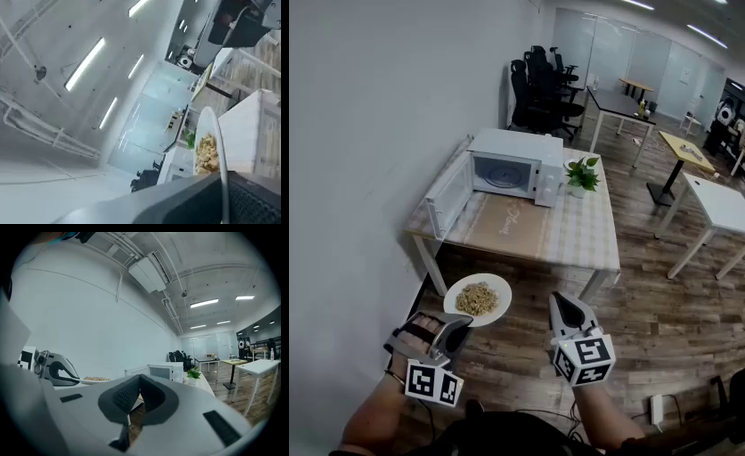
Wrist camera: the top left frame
Input: Is the point at (111, 107) more in the foreground than the point at (237, 87)?
A. No B. Yes
Output: A
Input: If I'm looking through this camera, how far away is the point at (135, 39)?
A. 590cm B. 1253cm
Output: A
Input: I wonder if the point at (113, 121) is further away from the camera than the point at (204, 34).
A. No B. Yes
Output: B
Input: Checking: how far is the point at (202, 192) from the point at (113, 121)?
A. 1364cm B. 622cm
Output: B
Input: Quick one: depth of the point at (189, 44)?
A. 557cm B. 925cm C. 335cm D. 202cm
Output: A
Input: Distance from the point at (237, 87) to the point at (135, 39)?
A. 491cm B. 744cm
Output: A
